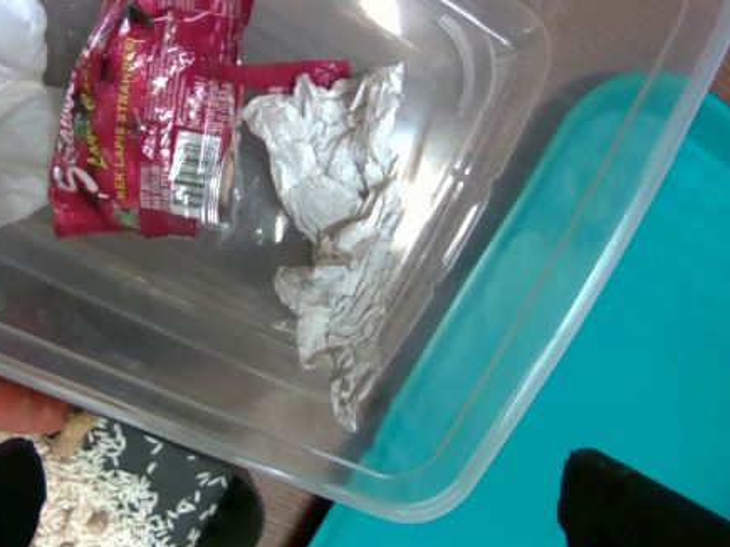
* **the teal tray at (638, 292) behind the red wrapper at (153, 109) (depth):** 9 cm.
* **the surface at (623, 274) depth:** 28 cm.
* **the surface at (81, 489) depth from viewpoint:** 23 cm.
